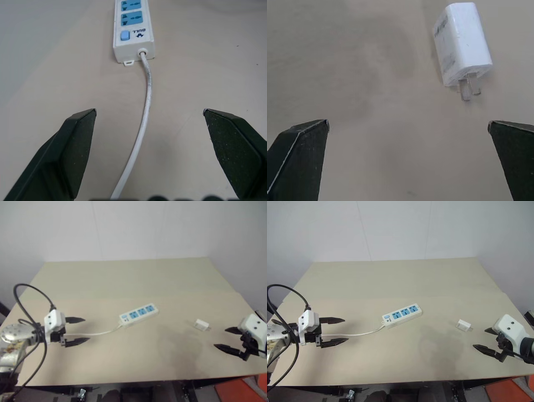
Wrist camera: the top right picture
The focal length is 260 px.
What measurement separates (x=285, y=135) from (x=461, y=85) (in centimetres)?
14.5

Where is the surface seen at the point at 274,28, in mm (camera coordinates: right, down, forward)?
(-87, -50, 180)

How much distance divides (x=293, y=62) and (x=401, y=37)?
8.1 centimetres

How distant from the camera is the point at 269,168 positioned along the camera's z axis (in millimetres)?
63

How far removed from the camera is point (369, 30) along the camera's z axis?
19.6 cm

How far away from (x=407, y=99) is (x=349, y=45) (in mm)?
57

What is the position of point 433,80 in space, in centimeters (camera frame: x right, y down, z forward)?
(2.4, -1.5, 19.9)

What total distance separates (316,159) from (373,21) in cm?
13.6

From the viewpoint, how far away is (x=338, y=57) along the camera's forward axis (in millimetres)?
185

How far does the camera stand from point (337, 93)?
0.586 ft

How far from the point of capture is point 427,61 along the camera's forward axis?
0.663ft

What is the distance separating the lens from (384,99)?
186mm

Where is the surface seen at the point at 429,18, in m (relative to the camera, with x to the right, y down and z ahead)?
(0.023, -0.064, 0.211)

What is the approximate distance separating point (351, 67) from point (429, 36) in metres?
0.066

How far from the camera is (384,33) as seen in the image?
7.83 inches

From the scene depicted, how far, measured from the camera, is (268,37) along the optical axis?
178mm

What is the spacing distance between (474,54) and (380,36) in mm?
71

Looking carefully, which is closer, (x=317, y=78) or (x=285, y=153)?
(x=285, y=153)

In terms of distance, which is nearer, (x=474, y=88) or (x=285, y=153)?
(x=285, y=153)

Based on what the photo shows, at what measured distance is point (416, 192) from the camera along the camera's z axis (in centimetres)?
15.5
